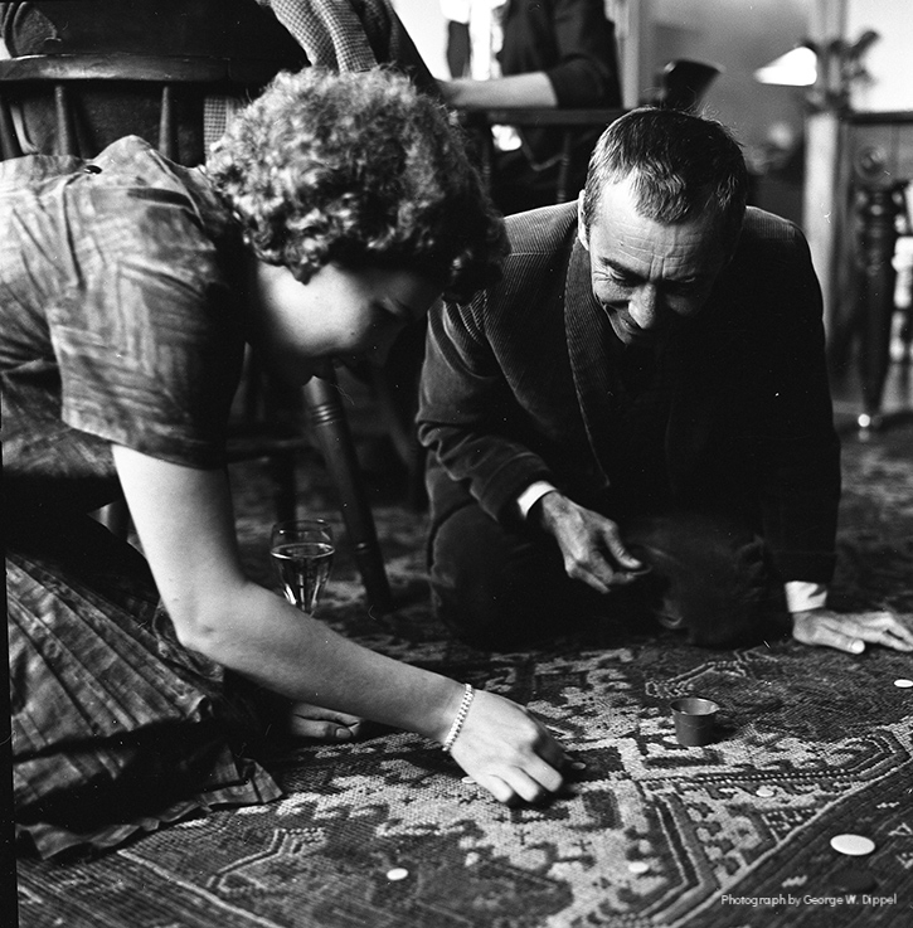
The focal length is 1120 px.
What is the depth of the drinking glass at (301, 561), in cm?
146.5
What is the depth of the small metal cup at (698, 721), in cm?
119.8
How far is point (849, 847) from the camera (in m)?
0.99
